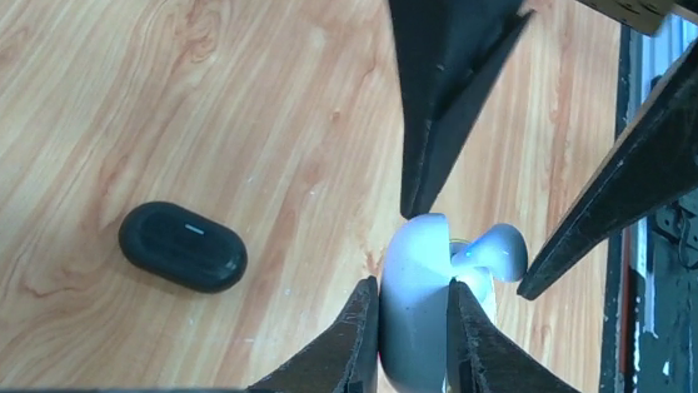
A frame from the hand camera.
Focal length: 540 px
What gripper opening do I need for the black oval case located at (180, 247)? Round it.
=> ~4 cm
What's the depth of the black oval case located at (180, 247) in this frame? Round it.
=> ~29 cm
